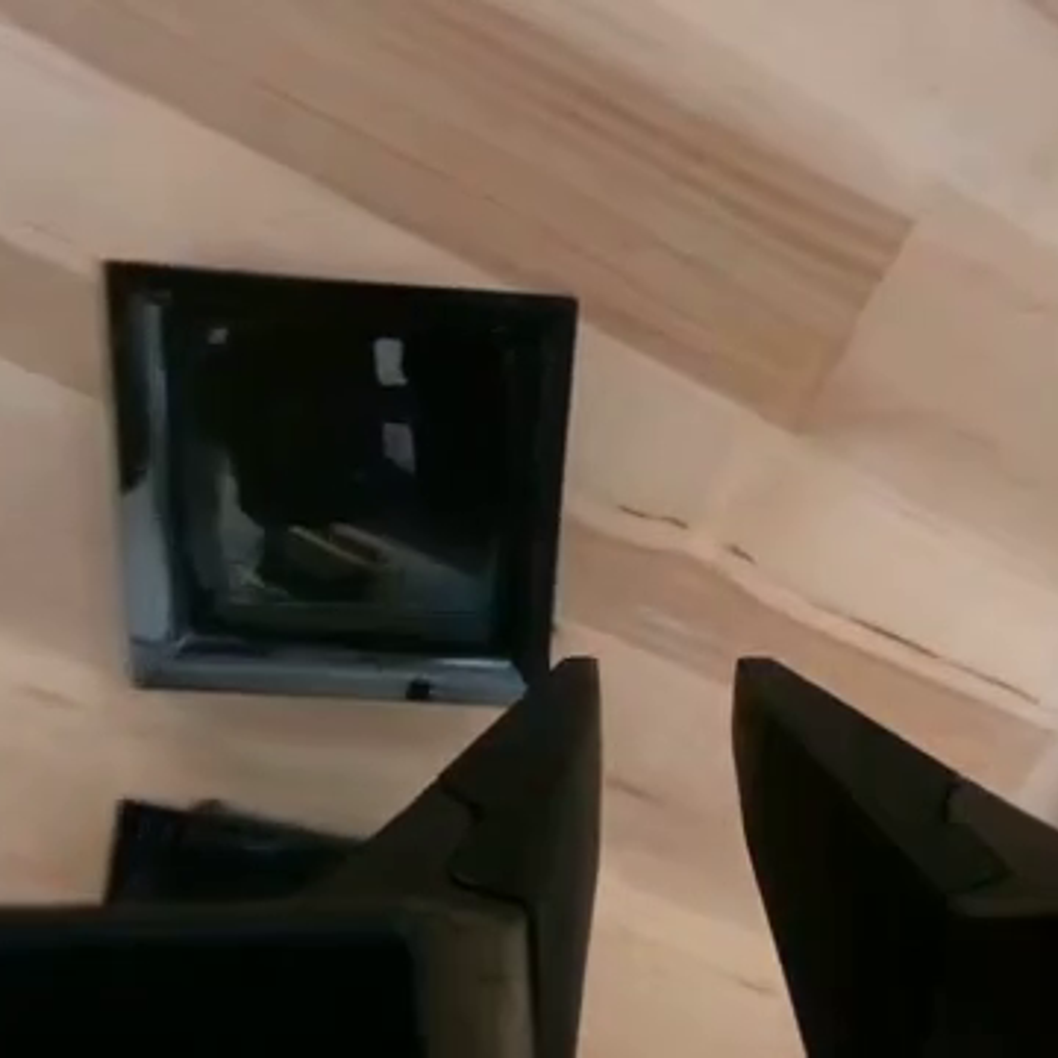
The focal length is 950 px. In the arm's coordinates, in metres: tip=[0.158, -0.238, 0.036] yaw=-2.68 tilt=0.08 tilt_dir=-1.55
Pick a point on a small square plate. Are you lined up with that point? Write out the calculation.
Small square plate: at (339, 486)
Where the gripper would land: (639, 563)
Gap right in the image: about -0.046 m
Gap up in the image: about 0.015 m
Image right, in the arm's axes = (cos(yaw), sin(yaw)) = (cos(-2.68), sin(-2.68)) = (-0.895, -0.445)
Image up, in the arm's axes = (-sin(yaw), cos(yaw)) = (0.445, -0.895)
Move = gap right * image right + gap up * image up = -0.046 * (-0.895, -0.445) + 0.015 * (0.445, -0.895) = (0.048, 0.007) m
Target = tip + move = (0.158, -0.238) + (0.048, 0.007) = (0.206, -0.231) m
Distance to move = sqrt(0.048^2 + 0.007^2) = 0.049 m
Lined up (within 0.02 m)? 0.049 >= 0.02, so no
